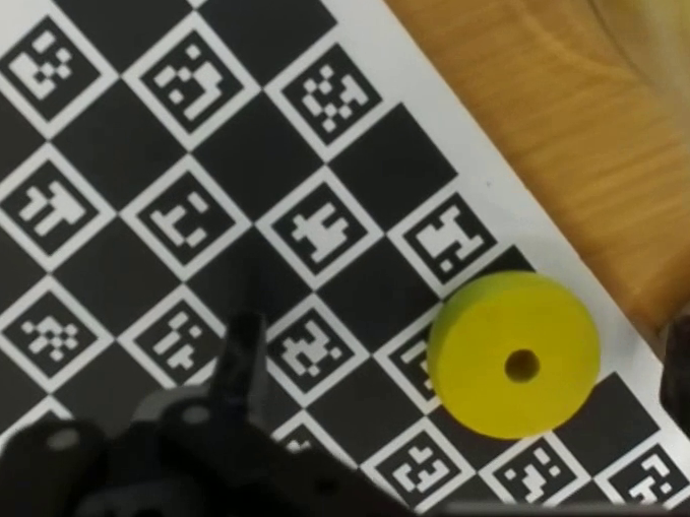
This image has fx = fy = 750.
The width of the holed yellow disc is 3.7 cm.
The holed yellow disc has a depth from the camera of 15.6 cm.
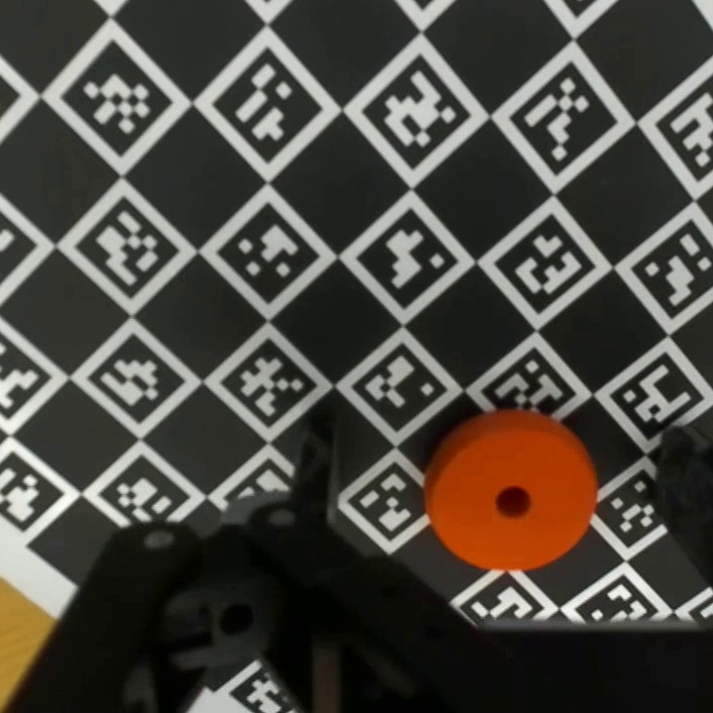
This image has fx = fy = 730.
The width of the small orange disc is 3.6 cm.
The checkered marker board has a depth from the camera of 14.6 cm.
